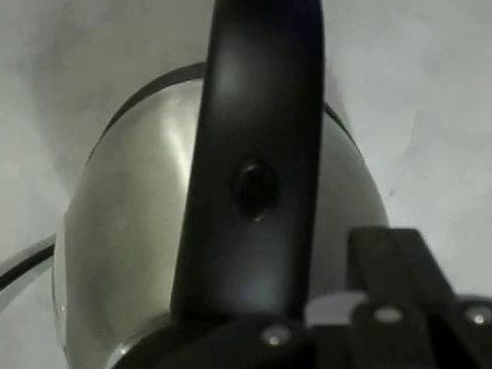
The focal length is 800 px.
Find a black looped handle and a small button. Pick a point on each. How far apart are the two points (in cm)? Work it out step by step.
Black looped handle: at (263, 47), depth ≈ 24.1 cm
Small button: at (254, 189), depth ≈ 23.7 cm
Gap across the image ≈ 4.3 cm
Depth gap = 24.1 − 23.7 = 0.4 cm
Distance = √(gap across the image² + depth gap²) = √(4.3² + 0.4²) = 4.3 cm
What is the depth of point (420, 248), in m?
0.157
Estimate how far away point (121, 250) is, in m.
0.287
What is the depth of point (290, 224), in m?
0.236
